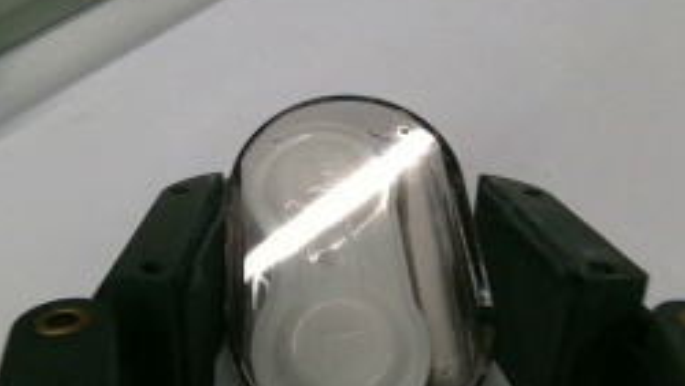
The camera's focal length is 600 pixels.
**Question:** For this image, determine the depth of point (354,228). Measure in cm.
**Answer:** The depth is 9 cm.

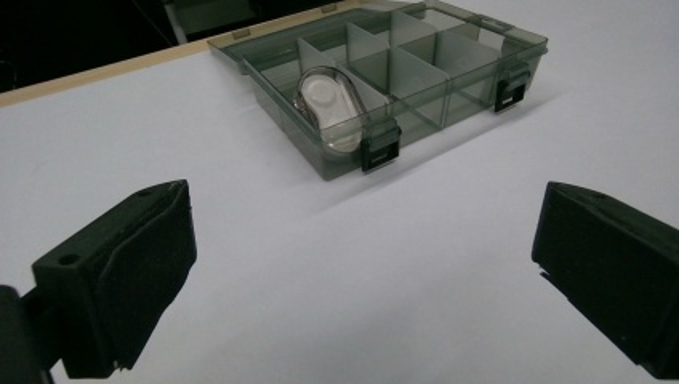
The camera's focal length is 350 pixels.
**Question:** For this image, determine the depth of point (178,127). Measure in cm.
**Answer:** The depth is 28 cm.

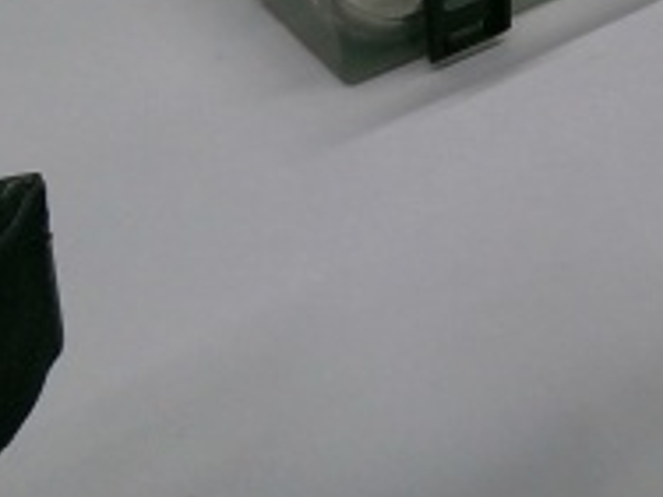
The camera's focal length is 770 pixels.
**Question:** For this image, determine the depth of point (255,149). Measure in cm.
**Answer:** The depth is 20 cm.

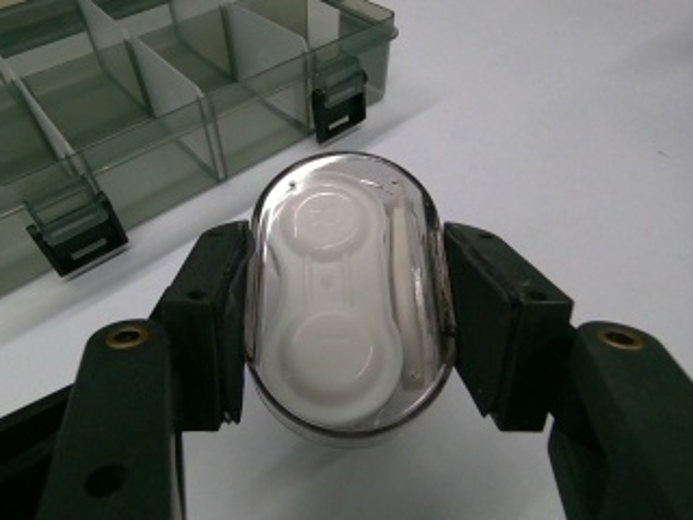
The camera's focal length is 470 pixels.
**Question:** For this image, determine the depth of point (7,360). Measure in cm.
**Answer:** The depth is 14 cm.

